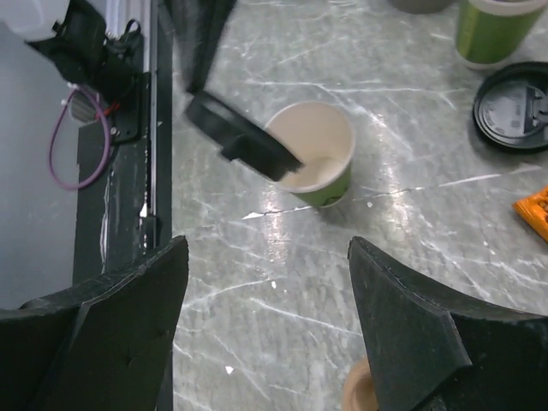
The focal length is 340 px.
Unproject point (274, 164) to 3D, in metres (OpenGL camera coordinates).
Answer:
(-0.003, 0.022, -0.191)

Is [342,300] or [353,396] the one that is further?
[342,300]

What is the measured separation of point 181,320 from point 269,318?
0.11 m

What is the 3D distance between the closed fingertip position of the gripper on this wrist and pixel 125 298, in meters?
0.07

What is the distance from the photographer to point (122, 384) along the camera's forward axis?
0.291ft

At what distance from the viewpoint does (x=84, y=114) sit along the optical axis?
54.1cm

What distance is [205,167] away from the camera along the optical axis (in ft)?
1.50

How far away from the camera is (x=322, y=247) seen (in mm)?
384

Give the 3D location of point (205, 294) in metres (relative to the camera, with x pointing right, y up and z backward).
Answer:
(-0.092, -0.111, -0.409)

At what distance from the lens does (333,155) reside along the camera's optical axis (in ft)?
1.27

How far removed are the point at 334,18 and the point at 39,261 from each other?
0.55 metres

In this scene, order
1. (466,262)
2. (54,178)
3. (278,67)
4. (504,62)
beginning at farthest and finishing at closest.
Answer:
(54,178) > (278,67) > (504,62) > (466,262)

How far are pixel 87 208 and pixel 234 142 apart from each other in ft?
1.32

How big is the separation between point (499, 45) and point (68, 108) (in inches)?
24.35

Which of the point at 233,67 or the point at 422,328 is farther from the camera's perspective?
the point at 233,67

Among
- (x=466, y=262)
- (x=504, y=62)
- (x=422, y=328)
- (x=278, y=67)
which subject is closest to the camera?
(x=422, y=328)

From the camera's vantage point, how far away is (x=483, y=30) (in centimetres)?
32.5

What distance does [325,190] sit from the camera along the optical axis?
12.43 inches

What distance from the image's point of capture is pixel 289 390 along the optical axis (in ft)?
1.16

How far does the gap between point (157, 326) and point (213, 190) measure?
0.34 metres

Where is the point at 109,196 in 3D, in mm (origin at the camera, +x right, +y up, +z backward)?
(-248, 10, -485)

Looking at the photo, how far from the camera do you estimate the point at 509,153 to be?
0.35m

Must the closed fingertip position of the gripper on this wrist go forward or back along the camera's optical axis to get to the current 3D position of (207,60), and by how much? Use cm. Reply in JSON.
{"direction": "forward", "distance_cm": 3.3}

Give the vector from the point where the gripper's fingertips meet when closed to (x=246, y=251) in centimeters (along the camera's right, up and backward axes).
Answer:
(-3.6, -3.9, -26.0)

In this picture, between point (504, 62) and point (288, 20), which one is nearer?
point (504, 62)

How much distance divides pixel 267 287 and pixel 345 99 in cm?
25.0

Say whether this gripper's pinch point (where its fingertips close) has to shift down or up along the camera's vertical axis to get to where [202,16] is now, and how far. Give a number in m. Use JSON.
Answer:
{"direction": "up", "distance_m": 0.114}
